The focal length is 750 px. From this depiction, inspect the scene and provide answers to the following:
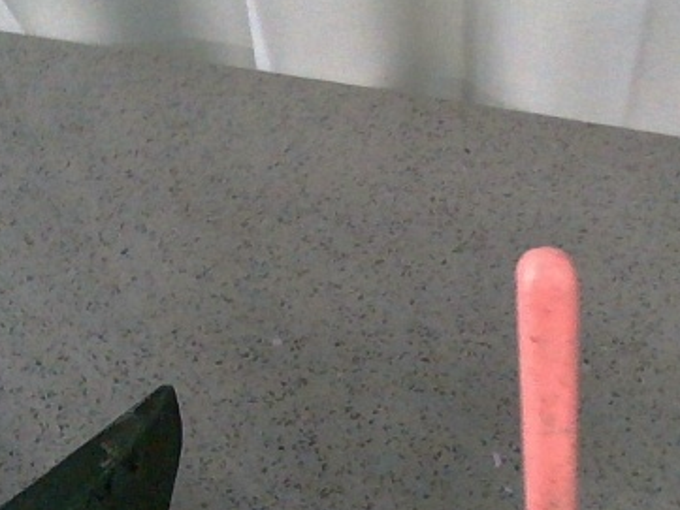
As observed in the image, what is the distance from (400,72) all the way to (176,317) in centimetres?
19.4

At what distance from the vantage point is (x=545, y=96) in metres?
0.401

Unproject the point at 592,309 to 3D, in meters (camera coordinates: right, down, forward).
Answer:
(0.112, 0.024, 0.325)

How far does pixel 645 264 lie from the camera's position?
0.337 metres

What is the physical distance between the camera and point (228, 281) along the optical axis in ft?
1.172

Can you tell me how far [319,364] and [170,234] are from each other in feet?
0.359

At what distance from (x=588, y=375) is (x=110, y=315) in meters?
0.214

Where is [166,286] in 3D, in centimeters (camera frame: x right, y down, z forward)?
(-8.0, 1.5, 35.9)

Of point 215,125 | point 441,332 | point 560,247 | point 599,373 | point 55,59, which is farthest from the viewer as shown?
point 55,59

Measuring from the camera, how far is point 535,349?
9.2cm

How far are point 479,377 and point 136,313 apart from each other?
0.157 metres

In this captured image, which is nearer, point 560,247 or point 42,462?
point 42,462

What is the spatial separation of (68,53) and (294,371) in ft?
0.923

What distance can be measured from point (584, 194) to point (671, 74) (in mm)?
76

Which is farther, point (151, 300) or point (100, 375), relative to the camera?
point (151, 300)

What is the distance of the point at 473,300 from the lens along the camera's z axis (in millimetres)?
335

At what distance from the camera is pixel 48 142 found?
432 millimetres

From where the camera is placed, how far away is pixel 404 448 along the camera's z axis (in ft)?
0.968

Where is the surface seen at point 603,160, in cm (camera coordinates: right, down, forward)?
(13.7, -4.9, 37.9)

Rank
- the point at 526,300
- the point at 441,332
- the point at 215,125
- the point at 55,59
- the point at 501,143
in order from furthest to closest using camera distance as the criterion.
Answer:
the point at 55,59 > the point at 215,125 > the point at 501,143 > the point at 441,332 > the point at 526,300

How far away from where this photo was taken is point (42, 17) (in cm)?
49.0

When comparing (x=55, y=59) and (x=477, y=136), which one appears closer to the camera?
(x=477, y=136)

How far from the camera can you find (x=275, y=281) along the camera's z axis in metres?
0.354
